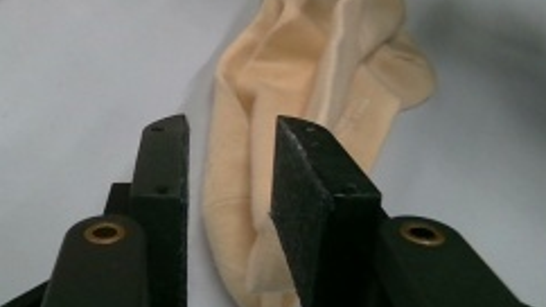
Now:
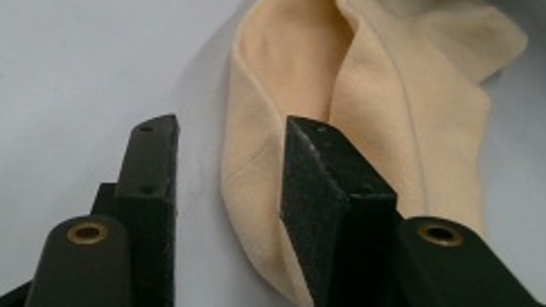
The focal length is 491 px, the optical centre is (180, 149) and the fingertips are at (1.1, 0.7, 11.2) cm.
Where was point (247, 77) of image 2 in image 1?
[229, 97]
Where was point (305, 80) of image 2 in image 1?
[281, 98]
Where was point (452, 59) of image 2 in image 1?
[389, 90]
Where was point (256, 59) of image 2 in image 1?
[238, 80]
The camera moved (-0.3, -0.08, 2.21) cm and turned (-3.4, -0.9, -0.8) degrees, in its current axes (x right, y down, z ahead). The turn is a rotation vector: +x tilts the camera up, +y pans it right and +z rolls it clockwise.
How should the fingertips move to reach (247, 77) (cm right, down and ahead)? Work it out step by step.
Same point in image 1: (229, 97)
Lens distortion: small
With the camera's turn undone = (229, 97) rotated by (3.4, 0.9, 0.8) degrees = (238, 68)
Disparity in x = 238 - 247 = -9 px, too small to triangulate
Estimated depth ~ 16.2 cm
Right of the camera = (x - centre x) * depth / focal length = (247 - 180) * 16.2 / 491 = 2.2 cm
Down from the camera = (y - centre y) * depth / focal length = (77 - 149) * 16.2 / 491 = -2.4 cm
From the fingertips = (right, down, depth) - fingertips = (2.2, -2.4, 16.2) - (1.1, 0.7, 11.2) = (1.1, -3.1, 5.0) cm
Between the fingers? no
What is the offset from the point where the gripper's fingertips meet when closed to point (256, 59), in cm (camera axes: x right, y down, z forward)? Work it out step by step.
Same point in image 1: (238, 80)
Lens distortion: small
With the camera's turn undone = (238, 80) rotated by (3.4, 0.9, 0.8) degrees = (248, 51)
Disparity in x = 248 - 256 = -8 px, too small to triangulate
Estimated depth ~ 17.2 cm
Right of the camera = (x - centre x) * depth / focal length = (256 - 180) * 17.2 / 491 = 2.7 cm
Down from the camera = (y - centre y) * depth / focal length = (59 - 149) * 17.2 / 491 = -3.2 cm
From the fingertips = (right, down, depth) - fingertips = (2.7, -3.2, 17.2) - (1.1, 0.7, 11.2) = (1.6, -3.9, 6.0) cm
Between the fingers? no
